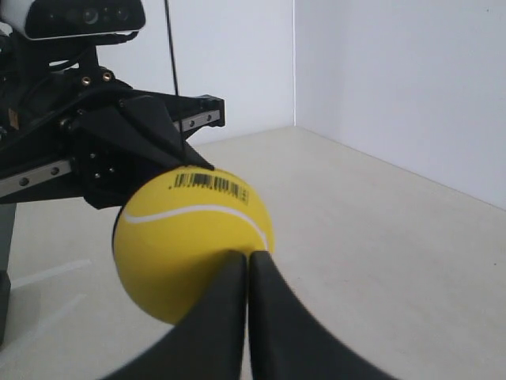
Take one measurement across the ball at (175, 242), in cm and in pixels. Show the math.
Real span ≈ 5.1 cm
Edge pixels: (121, 282), (250, 187)
Span in pixels = sqrt((250 - 121)^2 + (282 - 187)^2) = 160 px
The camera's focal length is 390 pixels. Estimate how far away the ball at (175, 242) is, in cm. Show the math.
Distance = focal length * real span / span in pixels = 390 * 5.1 / 160 = 12.4 cm
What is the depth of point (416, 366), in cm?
34.7
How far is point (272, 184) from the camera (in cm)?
73.2
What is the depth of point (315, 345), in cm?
6.9
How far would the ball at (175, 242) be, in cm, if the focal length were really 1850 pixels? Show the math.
Distance = focal length * real span / span in pixels = 1850 * 5.1 / 160 = 59.0 cm
